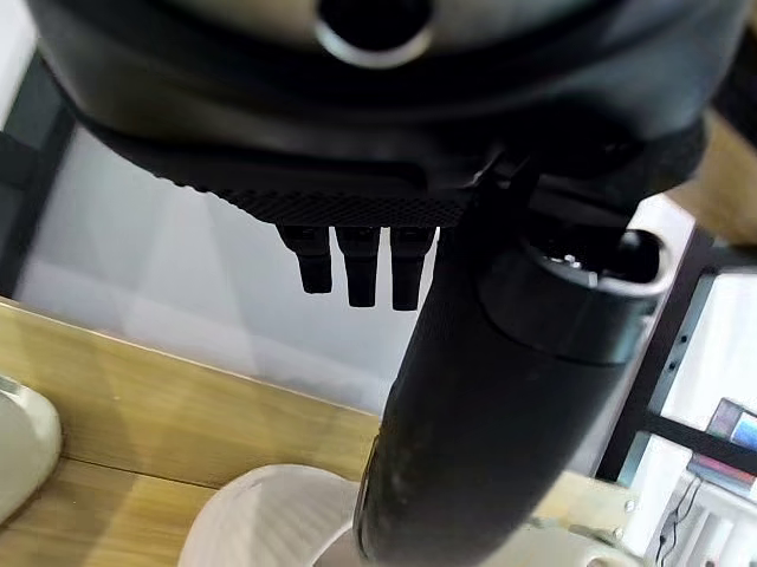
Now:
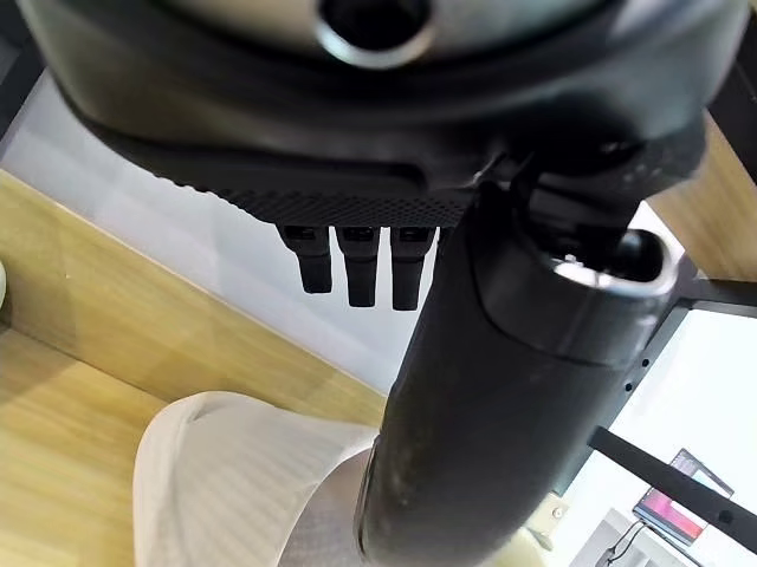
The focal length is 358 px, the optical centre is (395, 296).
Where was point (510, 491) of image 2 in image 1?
on the gripper
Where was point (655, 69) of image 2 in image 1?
on the gripper
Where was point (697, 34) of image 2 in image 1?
on the gripper
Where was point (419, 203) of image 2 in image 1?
on the gripper
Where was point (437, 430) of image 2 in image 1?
on the gripper
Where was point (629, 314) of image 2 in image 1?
on the gripper
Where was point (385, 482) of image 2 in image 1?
on the gripper
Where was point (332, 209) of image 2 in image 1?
on the gripper
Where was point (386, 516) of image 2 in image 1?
on the gripper
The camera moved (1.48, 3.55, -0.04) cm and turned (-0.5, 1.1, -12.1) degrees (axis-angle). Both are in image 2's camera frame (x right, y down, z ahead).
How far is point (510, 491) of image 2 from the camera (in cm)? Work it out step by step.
Match in image 1: it moves with the camera, so can't triangulate
Estimated depth ≈ 7.4 cm
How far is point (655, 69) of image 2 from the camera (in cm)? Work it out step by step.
Match in image 1: it moves with the camera, so can't triangulate
Estimated depth ≈ 4.0 cm
